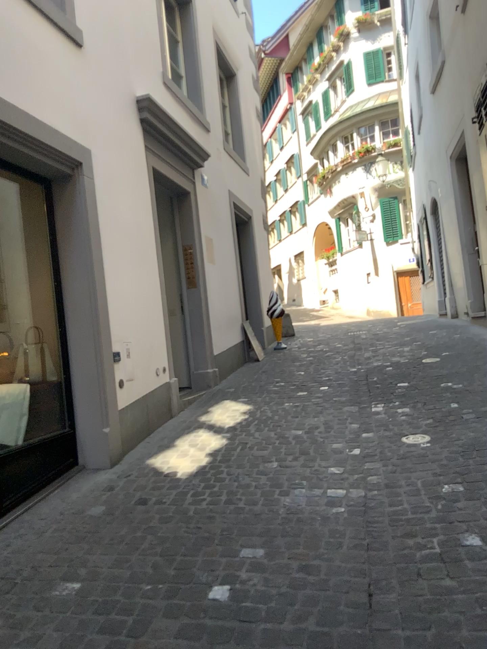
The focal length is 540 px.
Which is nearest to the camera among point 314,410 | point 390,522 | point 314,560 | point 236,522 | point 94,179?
point 314,560

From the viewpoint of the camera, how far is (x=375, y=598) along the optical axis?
2.01m

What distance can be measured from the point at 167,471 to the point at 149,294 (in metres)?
1.83

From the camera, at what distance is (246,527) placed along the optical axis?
2633 millimetres

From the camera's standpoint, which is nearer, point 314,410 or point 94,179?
point 94,179

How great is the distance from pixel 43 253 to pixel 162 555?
2513 millimetres

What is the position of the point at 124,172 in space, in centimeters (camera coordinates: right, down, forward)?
(-101, -127, 454)

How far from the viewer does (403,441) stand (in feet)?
11.7

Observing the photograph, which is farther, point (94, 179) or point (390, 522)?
point (94, 179)

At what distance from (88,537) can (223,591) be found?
0.90 m

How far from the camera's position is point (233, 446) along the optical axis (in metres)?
3.91

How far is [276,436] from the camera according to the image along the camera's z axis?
4.05m

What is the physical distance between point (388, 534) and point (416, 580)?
352 millimetres

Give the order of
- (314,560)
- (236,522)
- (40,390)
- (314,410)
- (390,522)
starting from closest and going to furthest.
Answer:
(314,560) → (390,522) → (236,522) → (40,390) → (314,410)

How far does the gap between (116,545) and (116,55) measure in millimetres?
3995

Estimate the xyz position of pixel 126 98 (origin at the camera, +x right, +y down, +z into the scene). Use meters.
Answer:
(-1.04, -1.98, 4.76)

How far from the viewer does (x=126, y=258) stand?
14.6 feet

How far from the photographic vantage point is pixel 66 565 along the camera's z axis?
2.47 meters

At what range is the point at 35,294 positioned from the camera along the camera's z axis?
157 inches

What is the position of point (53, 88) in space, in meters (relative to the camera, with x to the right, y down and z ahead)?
(-1.26, -1.54, 3.55)

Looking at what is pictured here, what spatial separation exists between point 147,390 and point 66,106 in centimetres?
227

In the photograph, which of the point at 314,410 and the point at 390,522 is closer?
the point at 390,522

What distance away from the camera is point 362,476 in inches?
122
